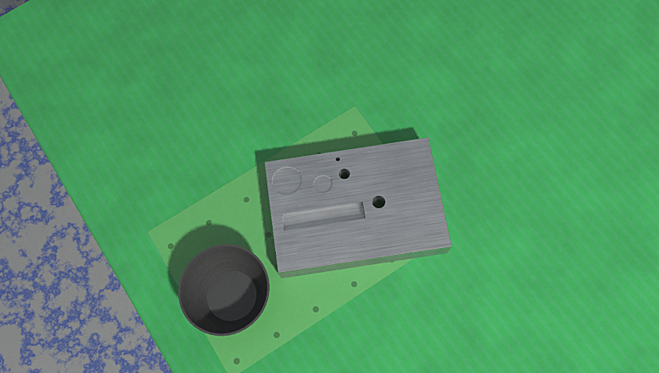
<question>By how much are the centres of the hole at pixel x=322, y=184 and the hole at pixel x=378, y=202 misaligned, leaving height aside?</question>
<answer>71 mm</answer>
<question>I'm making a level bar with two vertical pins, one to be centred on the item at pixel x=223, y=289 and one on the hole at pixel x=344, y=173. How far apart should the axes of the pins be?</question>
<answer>199 mm</answer>
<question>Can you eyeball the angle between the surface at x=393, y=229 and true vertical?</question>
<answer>90 deg</answer>
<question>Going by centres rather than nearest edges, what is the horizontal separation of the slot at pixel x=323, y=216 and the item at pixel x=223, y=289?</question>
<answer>144 mm</answer>
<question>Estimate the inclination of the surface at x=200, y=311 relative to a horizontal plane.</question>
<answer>64 deg</answer>
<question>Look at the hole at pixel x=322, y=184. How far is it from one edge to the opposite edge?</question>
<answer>24 mm</answer>
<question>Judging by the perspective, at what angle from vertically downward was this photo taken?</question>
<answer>19 deg</answer>
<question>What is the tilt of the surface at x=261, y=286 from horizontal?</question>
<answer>65 deg</answer>
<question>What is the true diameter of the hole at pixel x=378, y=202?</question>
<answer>16 mm</answer>
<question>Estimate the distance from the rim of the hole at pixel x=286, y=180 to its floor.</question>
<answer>4 mm</answer>
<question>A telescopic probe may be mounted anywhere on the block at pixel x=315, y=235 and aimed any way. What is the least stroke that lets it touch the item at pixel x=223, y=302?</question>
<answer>14 mm</answer>
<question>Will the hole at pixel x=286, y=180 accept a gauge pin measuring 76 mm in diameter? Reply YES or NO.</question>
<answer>NO</answer>
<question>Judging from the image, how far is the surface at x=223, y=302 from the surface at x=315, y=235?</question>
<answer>139 mm</answer>
